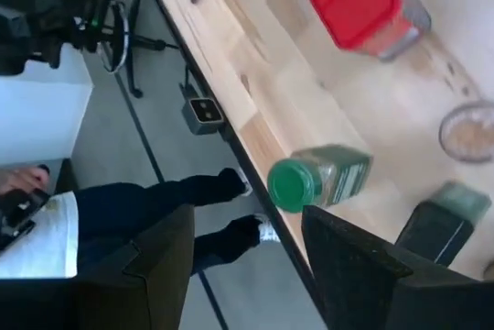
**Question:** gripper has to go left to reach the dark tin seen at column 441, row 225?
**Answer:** no

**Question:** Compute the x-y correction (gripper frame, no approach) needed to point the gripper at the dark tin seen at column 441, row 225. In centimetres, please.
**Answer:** 12.8cm right, then 4.5cm down

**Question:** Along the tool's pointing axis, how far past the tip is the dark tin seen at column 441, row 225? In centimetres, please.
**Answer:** about 6.6cm

